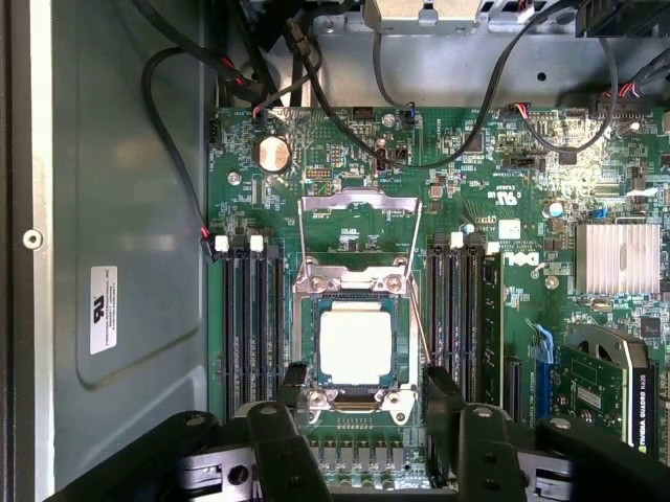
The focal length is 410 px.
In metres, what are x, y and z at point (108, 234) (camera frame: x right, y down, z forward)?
(-0.082, -0.008, 0.149)

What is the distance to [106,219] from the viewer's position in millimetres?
148

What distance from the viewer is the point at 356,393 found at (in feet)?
0.817

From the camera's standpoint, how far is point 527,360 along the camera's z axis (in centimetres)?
25.2

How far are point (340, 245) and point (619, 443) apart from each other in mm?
180

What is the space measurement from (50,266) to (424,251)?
0.195 metres

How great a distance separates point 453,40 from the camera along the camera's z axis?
26.5 cm

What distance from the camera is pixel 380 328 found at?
245 millimetres

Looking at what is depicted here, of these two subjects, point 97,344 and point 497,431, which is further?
point 97,344

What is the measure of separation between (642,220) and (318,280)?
0.199 metres

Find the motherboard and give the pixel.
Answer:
(503,272)

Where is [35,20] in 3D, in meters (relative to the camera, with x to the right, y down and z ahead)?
(-0.075, -0.059, 0.102)

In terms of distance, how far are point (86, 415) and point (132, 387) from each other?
0.030m

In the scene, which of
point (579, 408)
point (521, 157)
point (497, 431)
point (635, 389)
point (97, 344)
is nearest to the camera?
point (497, 431)

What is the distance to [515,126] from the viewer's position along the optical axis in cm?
25.0

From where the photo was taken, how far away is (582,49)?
262mm

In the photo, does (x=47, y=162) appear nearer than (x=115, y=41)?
Yes

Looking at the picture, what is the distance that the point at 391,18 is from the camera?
0.169m
